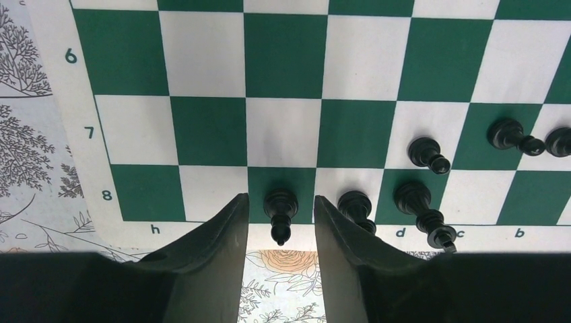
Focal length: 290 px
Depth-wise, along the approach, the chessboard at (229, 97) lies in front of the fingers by 3 cm.
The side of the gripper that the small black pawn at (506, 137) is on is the right.
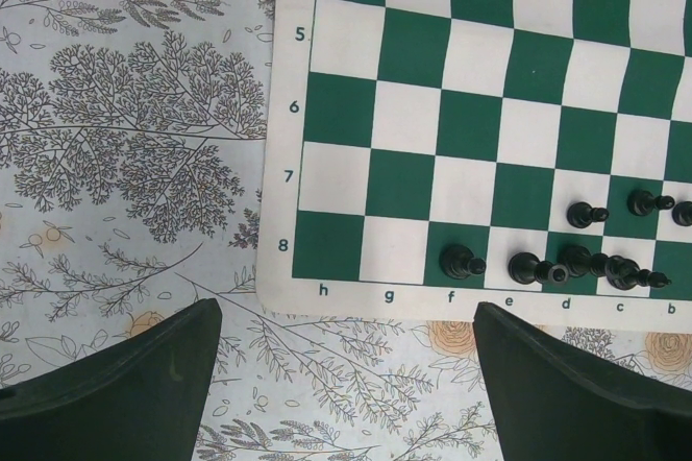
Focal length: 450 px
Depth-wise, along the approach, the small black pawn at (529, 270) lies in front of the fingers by 7 cm.
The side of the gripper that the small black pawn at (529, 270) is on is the right.
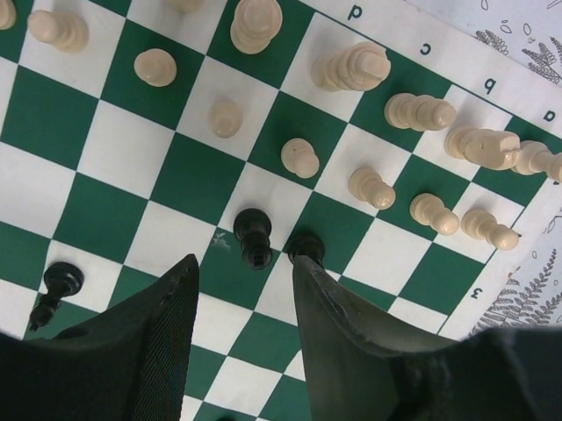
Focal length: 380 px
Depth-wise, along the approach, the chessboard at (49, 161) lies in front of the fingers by 5 cm.
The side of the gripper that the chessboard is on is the left.
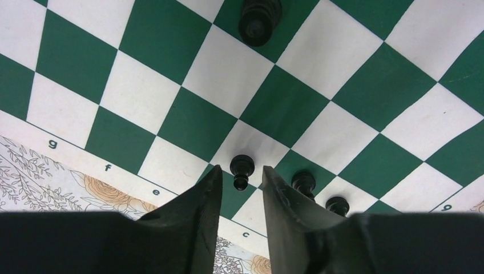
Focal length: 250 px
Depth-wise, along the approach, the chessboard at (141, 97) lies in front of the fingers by 3 cm.
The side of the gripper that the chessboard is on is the left.
